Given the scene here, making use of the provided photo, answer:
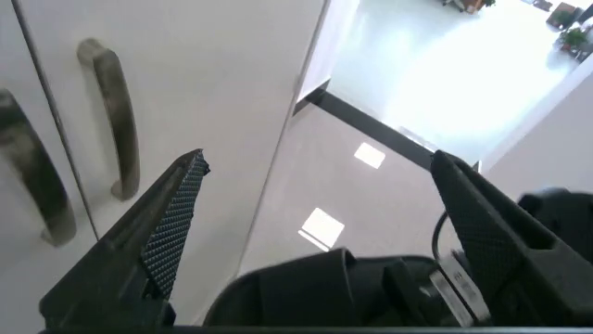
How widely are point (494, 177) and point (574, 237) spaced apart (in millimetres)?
1342

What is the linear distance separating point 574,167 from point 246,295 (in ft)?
4.686

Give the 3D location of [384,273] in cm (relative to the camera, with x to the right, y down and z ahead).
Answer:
(8.2, 9.3, 28.0)

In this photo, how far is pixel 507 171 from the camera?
131.7 centimetres

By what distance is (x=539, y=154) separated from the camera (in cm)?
122.2

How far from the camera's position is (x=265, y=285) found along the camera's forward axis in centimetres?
25.2

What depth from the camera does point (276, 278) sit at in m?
0.253

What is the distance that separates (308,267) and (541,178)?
4.598 ft

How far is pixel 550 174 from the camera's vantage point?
1209mm

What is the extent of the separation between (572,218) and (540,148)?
4.207 feet

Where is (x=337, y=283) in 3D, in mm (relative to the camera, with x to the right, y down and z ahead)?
(33, 87, 239)

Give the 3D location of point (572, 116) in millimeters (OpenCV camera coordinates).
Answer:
(1039, -212, 1128)

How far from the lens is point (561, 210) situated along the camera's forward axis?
0.713 feet

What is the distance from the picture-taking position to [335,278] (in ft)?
0.790

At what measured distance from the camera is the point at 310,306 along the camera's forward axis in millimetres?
233

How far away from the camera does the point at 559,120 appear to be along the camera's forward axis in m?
1.158
